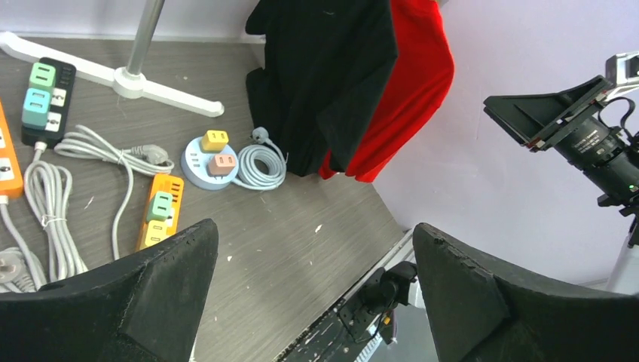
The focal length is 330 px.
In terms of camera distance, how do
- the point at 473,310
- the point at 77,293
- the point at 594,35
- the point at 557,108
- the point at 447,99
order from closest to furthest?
1. the point at 77,293
2. the point at 473,310
3. the point at 557,108
4. the point at 594,35
5. the point at 447,99

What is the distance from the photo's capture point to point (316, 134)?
2.243ft

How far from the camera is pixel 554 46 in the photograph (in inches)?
25.62

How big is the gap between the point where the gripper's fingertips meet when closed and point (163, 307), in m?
0.072

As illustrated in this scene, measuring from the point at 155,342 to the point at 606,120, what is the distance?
75.8cm

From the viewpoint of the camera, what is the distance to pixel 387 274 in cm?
67.0

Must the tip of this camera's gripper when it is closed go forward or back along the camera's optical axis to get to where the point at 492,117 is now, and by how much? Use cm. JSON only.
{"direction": "forward", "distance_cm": 28.5}

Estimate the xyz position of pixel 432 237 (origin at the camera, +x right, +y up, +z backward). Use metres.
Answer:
(0.042, -0.020, -0.119)

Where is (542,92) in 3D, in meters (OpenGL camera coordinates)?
(0.474, 0.193, -0.685)

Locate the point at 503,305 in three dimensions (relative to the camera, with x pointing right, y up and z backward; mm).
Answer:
(42, -28, -74)

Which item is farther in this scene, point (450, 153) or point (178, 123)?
point (450, 153)

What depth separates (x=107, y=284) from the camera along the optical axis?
7.2 centimetres

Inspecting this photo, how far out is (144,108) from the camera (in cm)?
63.5

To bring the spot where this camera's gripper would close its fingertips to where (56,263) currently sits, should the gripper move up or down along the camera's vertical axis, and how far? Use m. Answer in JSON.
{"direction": "down", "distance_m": 0.088}

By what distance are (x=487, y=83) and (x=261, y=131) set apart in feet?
1.743

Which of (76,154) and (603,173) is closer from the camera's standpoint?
(603,173)

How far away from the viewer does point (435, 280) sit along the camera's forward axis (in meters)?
0.116

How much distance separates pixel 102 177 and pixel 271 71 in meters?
0.435

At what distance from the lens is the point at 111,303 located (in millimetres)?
72

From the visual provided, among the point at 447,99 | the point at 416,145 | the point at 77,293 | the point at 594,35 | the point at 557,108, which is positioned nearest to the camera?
the point at 77,293

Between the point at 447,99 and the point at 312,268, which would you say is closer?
the point at 312,268

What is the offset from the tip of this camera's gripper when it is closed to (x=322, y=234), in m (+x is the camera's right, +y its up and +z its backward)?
(0.009, -0.103, -0.612)

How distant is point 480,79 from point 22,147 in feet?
2.886

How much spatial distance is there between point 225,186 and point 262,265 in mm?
173

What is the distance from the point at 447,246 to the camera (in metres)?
0.106

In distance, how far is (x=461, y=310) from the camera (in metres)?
0.095

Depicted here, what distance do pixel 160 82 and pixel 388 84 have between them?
0.476 m
